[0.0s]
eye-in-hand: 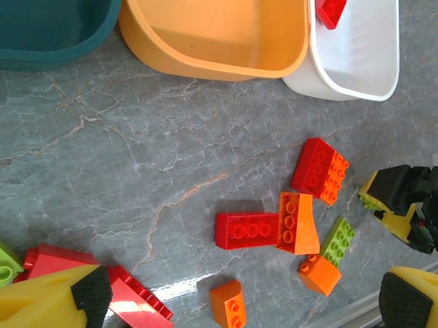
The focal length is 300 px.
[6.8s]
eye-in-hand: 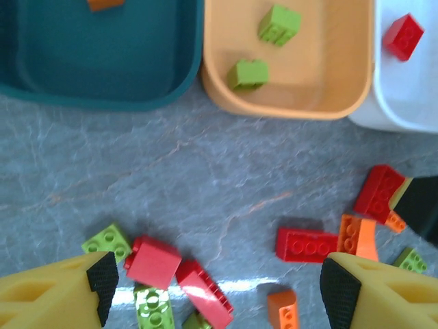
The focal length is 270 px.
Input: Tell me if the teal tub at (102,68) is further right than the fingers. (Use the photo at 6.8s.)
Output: no
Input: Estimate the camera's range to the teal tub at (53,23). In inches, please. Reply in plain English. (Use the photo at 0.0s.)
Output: Roughly 8.4 in.
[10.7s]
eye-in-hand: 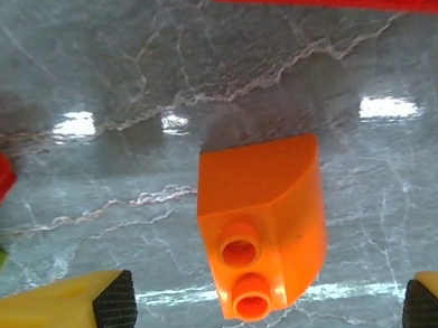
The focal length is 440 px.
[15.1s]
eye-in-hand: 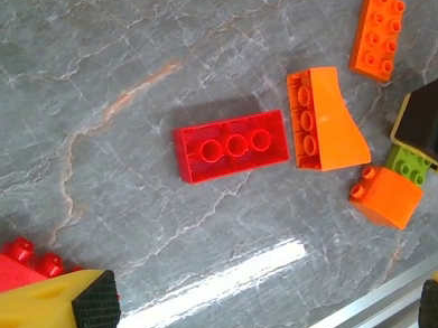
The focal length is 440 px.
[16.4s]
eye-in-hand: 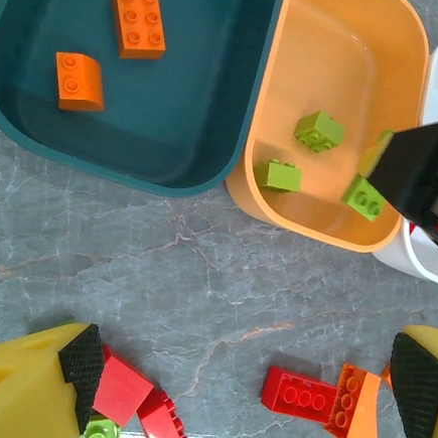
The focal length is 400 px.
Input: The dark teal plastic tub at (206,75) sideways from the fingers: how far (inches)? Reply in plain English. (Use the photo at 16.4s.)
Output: Just about 1.4 in left.
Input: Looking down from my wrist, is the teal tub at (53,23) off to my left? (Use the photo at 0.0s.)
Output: yes
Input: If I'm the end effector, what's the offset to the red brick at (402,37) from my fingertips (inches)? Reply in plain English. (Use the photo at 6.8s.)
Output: You'd move 8.5 in right, 2.8 in up and 11.1 in forward.
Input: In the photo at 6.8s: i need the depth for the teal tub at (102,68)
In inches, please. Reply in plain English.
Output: Roughly 9.9 in from the viewpoint.
